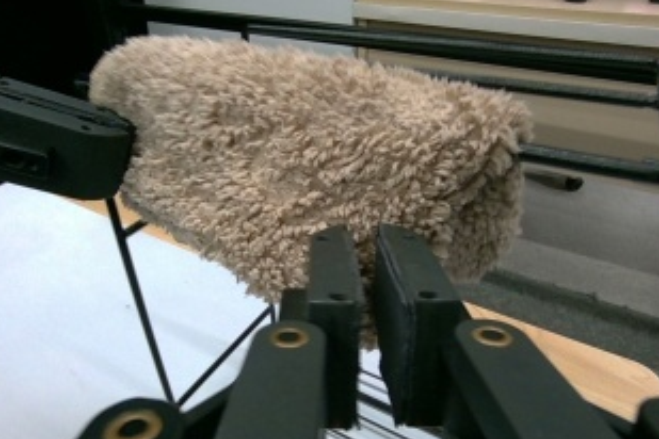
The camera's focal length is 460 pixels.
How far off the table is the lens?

~316 millimeters.

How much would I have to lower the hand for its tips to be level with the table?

~244 millimeters.

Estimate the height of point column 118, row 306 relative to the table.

~0 millimeters.

